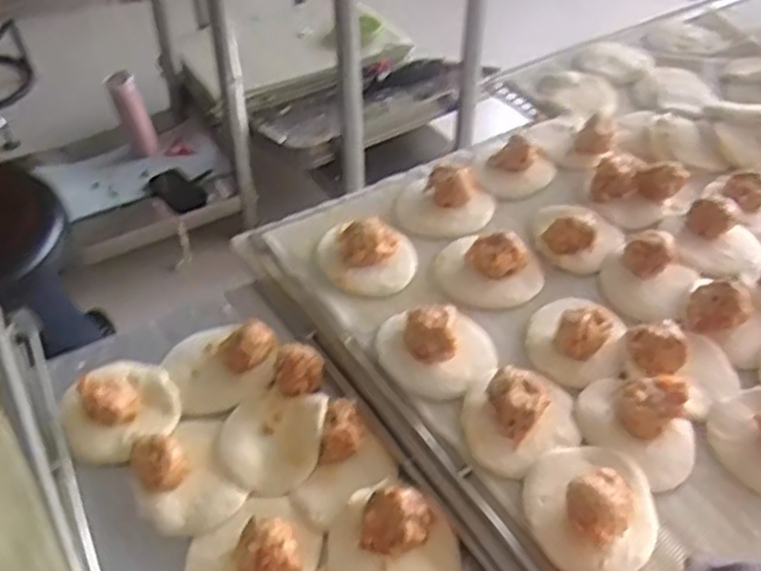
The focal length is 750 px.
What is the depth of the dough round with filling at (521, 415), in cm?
53.7
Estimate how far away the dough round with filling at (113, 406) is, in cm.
57.0
